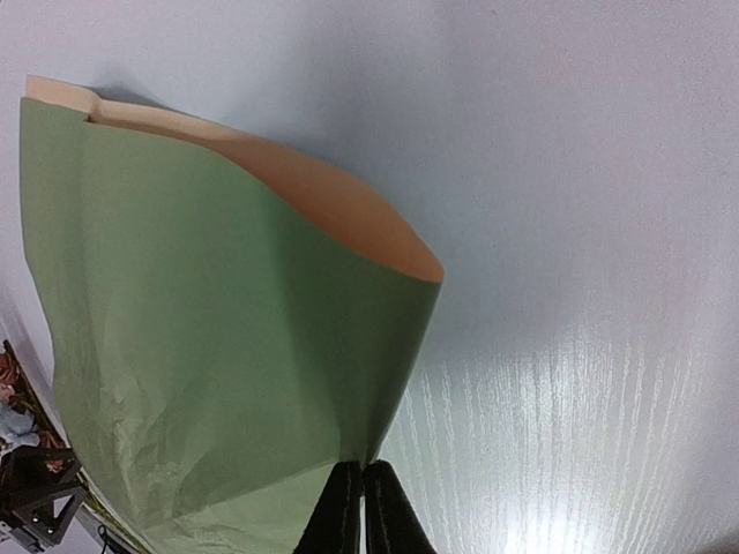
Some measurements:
- Guess how far the surface at column 516, row 185 is from the lens.
- 8.2 centimeters
- Could you tell me how far apart the surface at column 594, row 30 and the surface at column 161, row 29 really are?
- 12.6 centimeters
- How far from the camera would you say the surface at column 161, row 29 is?
- 10.3 centimeters
- Figure out the depth difference between the surface at column 457, row 391 and the closer surface at column 553, row 170
- 3.2 centimeters
